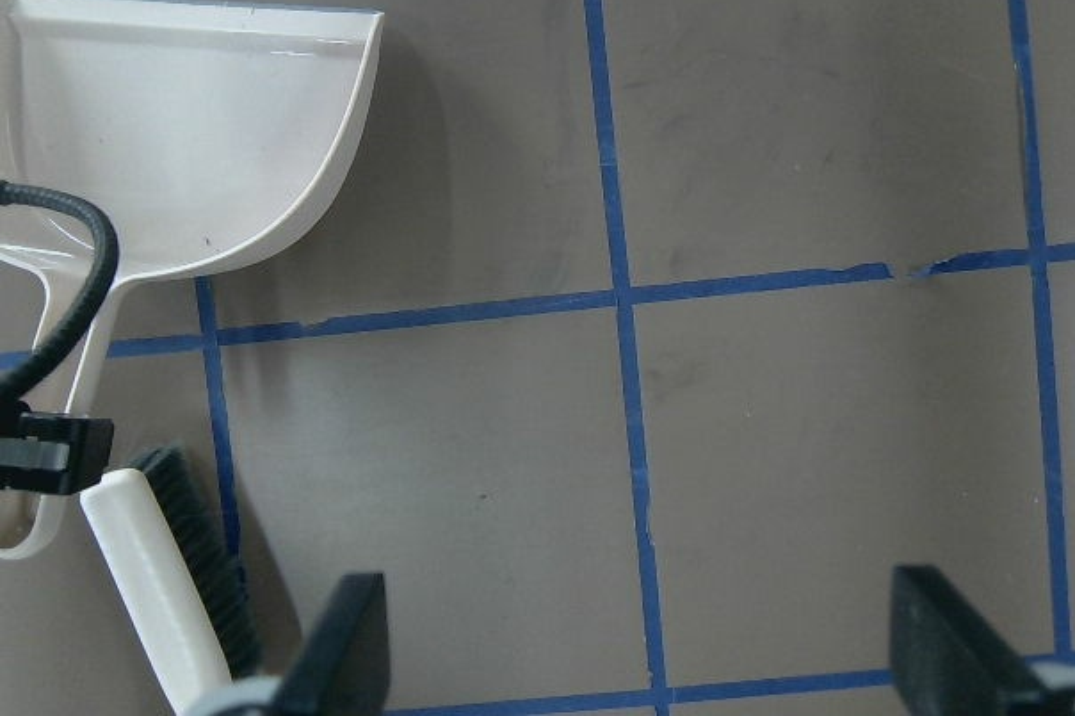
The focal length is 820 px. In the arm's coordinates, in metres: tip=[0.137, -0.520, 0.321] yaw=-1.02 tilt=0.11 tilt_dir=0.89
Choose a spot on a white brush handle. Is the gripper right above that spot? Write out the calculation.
White brush handle: pixel (120, 506)
Going straight down, the gripper lands at: (617, 394)
Offset right in the picture ≈ -0.263 m
Offset up in the picture ≈ -0.048 m
Picture right, in the arm's axes = (cos(yaw), sin(yaw)) = (cos(-1.02), sin(-1.02)) = (0.523, -0.852)
Picture up, in the arm's axes = (-sin(yaw), cos(yaw)) = (0.852, 0.523)
Move = offset right × picture right + offset up × picture up = -0.263 × (0.523, -0.852) + (-0.048) × (0.852, 0.523) = (-0.178, 0.199) m
Goal = tip + move = (0.137, -0.520) + (-0.178, 0.199) = (-0.041, -0.321) m
Length of the move = √((-0.178)² + 0.199²) = 0.267 m
Lined up (within 0.02 m)? 0.267 ≥ 0.02, so no
